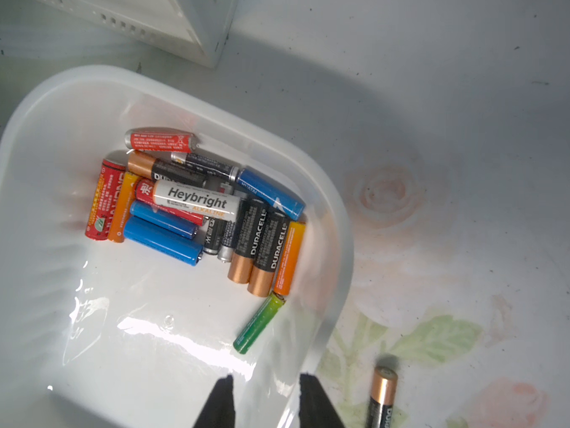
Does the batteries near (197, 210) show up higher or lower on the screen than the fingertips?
higher

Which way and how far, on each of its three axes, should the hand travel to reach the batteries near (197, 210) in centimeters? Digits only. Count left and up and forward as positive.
3.6, 2.1, 8.7

